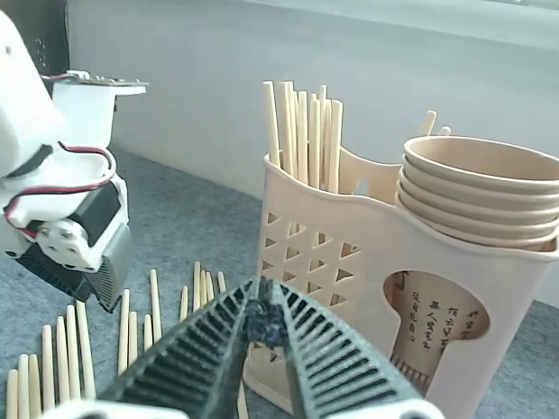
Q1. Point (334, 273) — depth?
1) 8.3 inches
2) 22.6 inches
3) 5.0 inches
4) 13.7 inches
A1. 1

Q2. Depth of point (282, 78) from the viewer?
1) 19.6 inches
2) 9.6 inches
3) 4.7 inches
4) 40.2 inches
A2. 1

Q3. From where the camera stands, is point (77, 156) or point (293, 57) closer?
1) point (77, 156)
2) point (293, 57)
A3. 1

